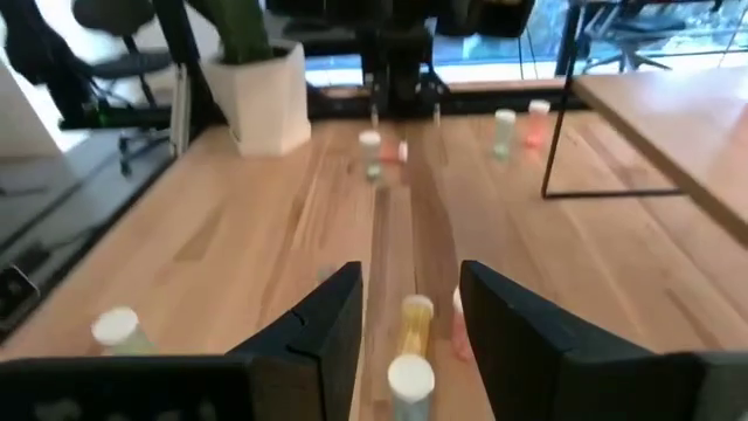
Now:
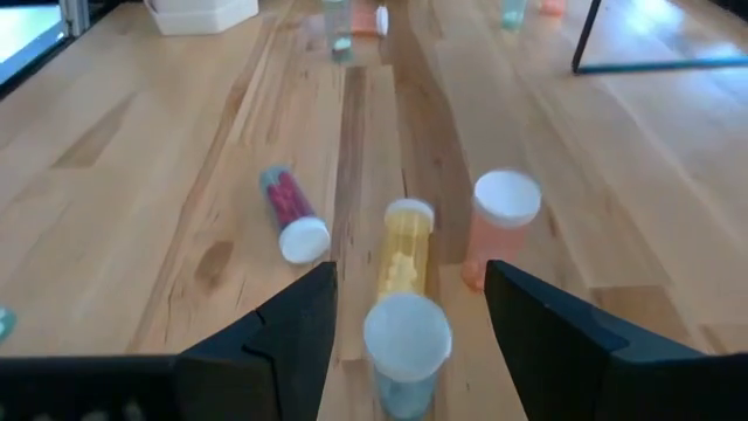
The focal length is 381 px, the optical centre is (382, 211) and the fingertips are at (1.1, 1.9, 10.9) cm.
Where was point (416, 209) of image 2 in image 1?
[422, 303]
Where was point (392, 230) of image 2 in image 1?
[405, 316]
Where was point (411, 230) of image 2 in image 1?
[418, 317]
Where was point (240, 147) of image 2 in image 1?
[301, 250]
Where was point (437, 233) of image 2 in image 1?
[436, 319]
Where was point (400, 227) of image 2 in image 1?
[411, 314]
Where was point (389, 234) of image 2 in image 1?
[403, 318]
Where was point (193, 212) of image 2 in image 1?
[270, 302]
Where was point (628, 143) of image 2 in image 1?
[575, 255]
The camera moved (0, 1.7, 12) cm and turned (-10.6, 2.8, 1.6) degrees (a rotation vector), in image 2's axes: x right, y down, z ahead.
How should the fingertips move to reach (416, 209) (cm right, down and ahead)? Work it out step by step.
Match in image 1: (422, 303)
Lens distortion: small
With the camera's turn undone = (422, 303) rotated by (10.6, -2.8, -1.6) degrees = (404, 230)
Disparity in y = 230 - 209 = 21 px
Pixels from centre = 230 - 211 = 19 px
Depth = (focal length * move down - pixels from centre * move ahead) / disparity = (381 * 1.7 - 19 * 12) / 21 = (647.7 - 228) / 21 = 419.7 / 21 = 20.0 cm
Right of the camera = (x - centre x) * depth / focal length = (416 - 382) * 20.0 / 381 = 1.8 cm
Down from the camera = (y - centre y) * depth / focal length = (209 - 211) * 20.0 / 381 = -0.1 cm
Offset = (right, down, depth) - fingertips = (1.8, -0.1, 20.0) - (1.1, 1.9, 10.9) = (0.7, -2.0, 9.1) cm
Is that point where the fingertips would close? no
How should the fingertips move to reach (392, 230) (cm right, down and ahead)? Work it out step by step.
Match in image 1: (405, 316)
Lens distortion: small
With the camera's turn undone = (405, 316) rotated by (10.6, -2.8, -1.6) degrees = (388, 243)
Disparity in y = 243 - 230 = 13 px
Pixels from centre = 243 - 211 = 32 px
Depth = (focal length * move down - pixels from centre * move ahead) / disparity = (381 * 1.7 - 32 * 12) / 13 = (647.7 - 384) / 13 = 263.7 / 13 = 20.3 cm
Right of the camera = (x - centre x) * depth / focal length = (392 - 382) * 20.3 / 381 = 0.5 cm
Down from the camera = (y - centre y) * depth / focal length = (230 - 211) * 20.3 / 381 = 1.0 cm
Offset = (right, down, depth) - fingertips = (0.5, 1.0, 20.3) - (1.1, 1.9, 10.9) = (-0.6, -0.9, 9.4) cm
Is that point where the fingertips would close? no
